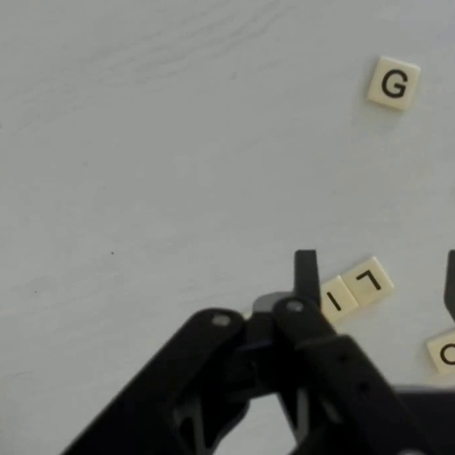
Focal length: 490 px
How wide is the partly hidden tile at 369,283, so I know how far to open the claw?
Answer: 1.9 cm.
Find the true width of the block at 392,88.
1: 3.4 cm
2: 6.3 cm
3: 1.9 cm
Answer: 3
